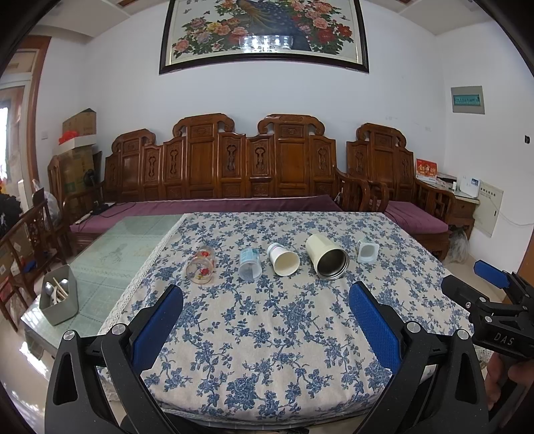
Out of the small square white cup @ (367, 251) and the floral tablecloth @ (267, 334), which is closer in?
the floral tablecloth
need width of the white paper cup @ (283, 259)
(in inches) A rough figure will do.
approximately 4 inches
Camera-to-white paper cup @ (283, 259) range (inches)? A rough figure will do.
approximately 20 inches
